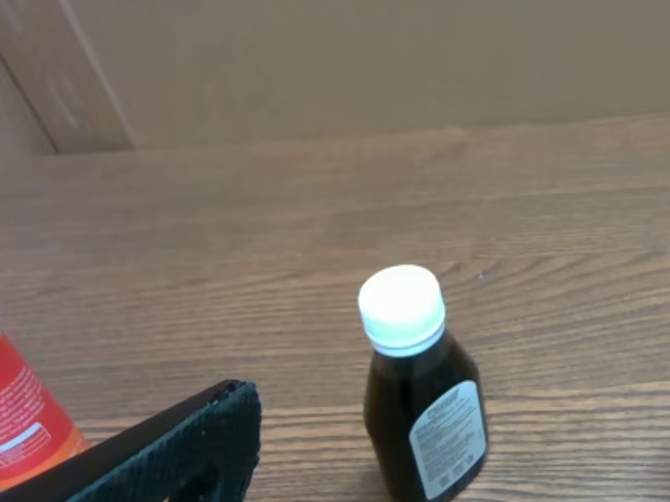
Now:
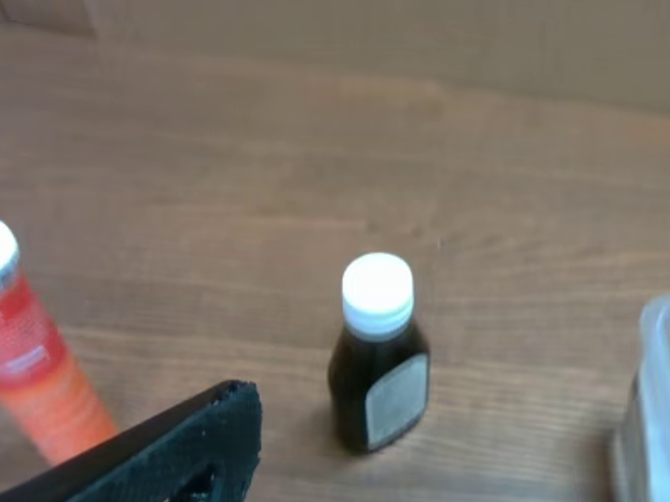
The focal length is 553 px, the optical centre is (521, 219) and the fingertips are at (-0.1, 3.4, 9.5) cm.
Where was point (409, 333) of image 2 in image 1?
[447, 353]
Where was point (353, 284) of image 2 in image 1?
[372, 301]
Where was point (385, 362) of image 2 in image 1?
[425, 387]
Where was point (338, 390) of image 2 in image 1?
[377, 431]
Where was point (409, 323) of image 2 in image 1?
[444, 339]
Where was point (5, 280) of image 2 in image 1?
out of view
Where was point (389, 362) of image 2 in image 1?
[430, 388]
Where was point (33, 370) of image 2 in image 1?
[31, 455]
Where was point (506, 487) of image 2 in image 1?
out of view
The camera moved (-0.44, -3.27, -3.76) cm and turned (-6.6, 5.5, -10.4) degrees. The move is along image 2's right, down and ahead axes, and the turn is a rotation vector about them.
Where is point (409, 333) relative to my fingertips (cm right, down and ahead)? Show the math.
Same point in image 1: (447, 353)
Lens distortion: small
Corrected for the turn = (447, 353) rotated by (6.6, -5.5, 10.4) degrees = (377, 269)
Disparity in y = 269 - 333 = -64 px
Pixels from centre = 269 - 219 = 50 px
Depth = (focal length * move down - pixels from centre * move ahead) / disparity = (553 * (-3.27) - 50 * (-3.76)) / (-64) = (-1808.31 - (-188)) / (-64) = -1620.31 / (-64) = 25.3 cm
Right of the camera = (x - centre x) * depth / focal length = (409 - 521) * 25.3 / 553 = -5.1 cm
Down from the camera = (y - centre y) * depth / focal length = (333 - 219) * 25.3 / 553 = 5.2 cm
From the fingertips = (right, down, depth) - fingertips = (-5.1, 5.2, 25.3) - (-0.1, 3.4, 9.5) = (-5.0, 1.8, 15.8) cm
Would the fingertips close on that exact spot? no
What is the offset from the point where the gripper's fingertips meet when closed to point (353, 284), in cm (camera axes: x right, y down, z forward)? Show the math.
Same point in image 1: (372, 301)
Lens distortion: small
Corrected for the turn = (372, 301) rotated by (6.6, -5.5, 10.4) degrees = (308, 205)
Disparity in y = 205 - 284 = -79 px
Pixels from centre = 205 - 219 = -14 px
Depth = (focal length * move down - pixels from centre * move ahead) / disparity = (553 * (-3.27) - (-14) * (-3.76)) / (-79) = (-1808.31 - 52.64) / (-79) = -1860.95 / (-79) = 23.6 cm
Right of the camera = (x - centre x) * depth / focal length = (353 - 521) * 23.6 / 553 = -7.2 cm
Down from the camera = (y - centre y) * depth / focal length = (284 - 219) * 23.6 / 553 = 2.8 cm
From the fingertips = (right, down, depth) - fingertips = (-7.2, 2.8, 23.6) - (-0.1, 3.4, 9.5) = (-7.1, -0.6, 14.1) cm
Would the fingertips close on that exact spot? no
